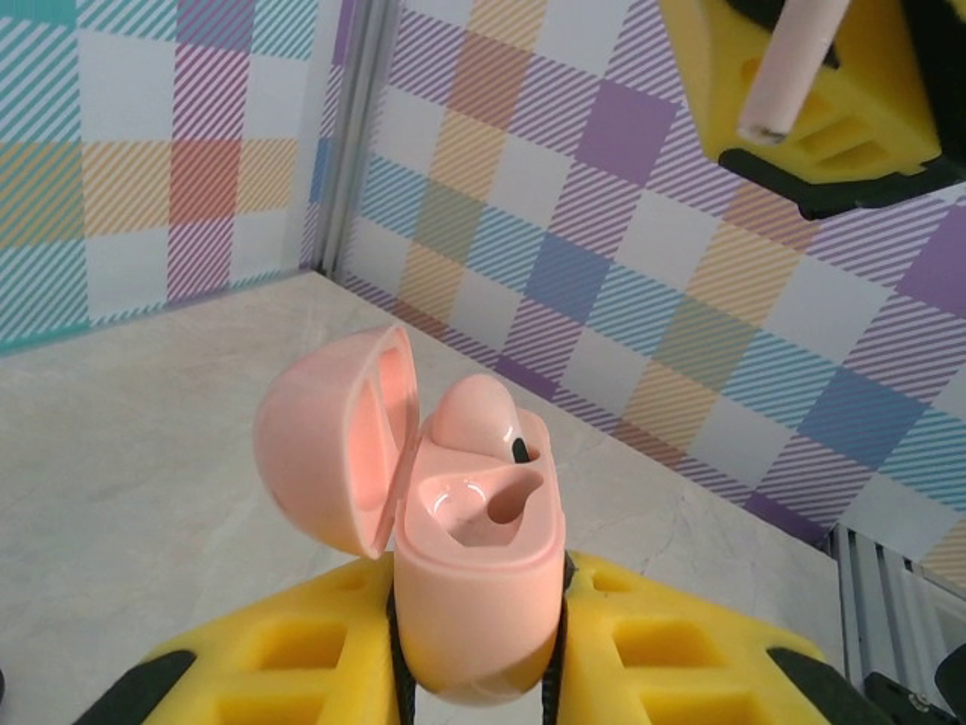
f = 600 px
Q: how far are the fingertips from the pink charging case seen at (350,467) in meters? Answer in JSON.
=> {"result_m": 0.036}
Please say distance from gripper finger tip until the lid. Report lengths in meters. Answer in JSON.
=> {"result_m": 0.041}
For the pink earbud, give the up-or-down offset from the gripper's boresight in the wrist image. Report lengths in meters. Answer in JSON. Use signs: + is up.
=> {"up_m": 0.027}
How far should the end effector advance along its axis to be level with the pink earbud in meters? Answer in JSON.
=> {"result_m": 0.006}
